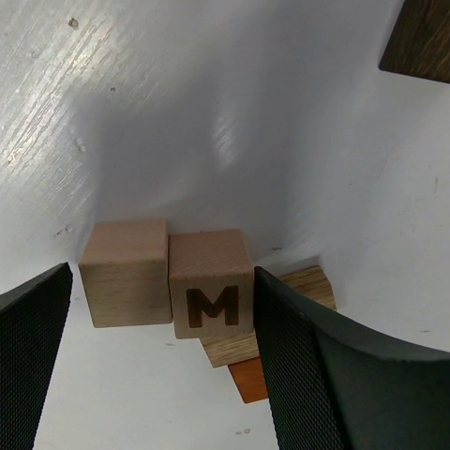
If someone looks at this photo as it is, which side, right or left, should they search for the light wood block at column 123, row 266?
=> Left
Swinging the camera left or right would put the pale tan board at column 310, row 281 closer to the centre of view. Which is it?
=> Right
